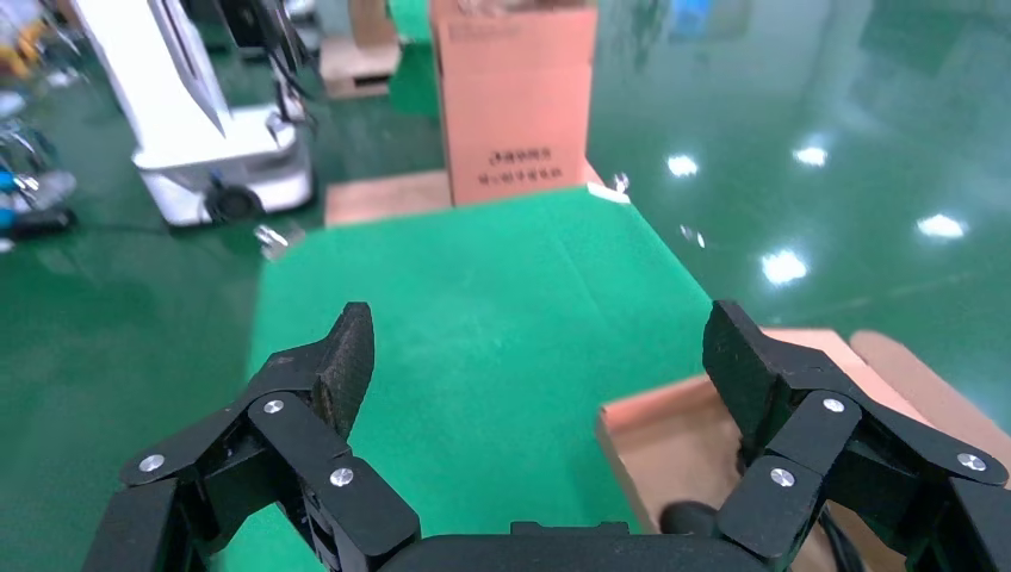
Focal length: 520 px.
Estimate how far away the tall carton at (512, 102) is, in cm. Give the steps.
Real span ≈ 39.7 cm
Opposite edges: (440, 103), (590, 101)
Span in the image = √((590 - 440)² + (103 - 101)²) = 150 px
Distance = focal length · real span / span in the image = 520 · 39.7 / 150 = 137.6 cm
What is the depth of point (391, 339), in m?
0.646
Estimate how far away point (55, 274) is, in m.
1.860
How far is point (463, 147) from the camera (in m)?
1.414
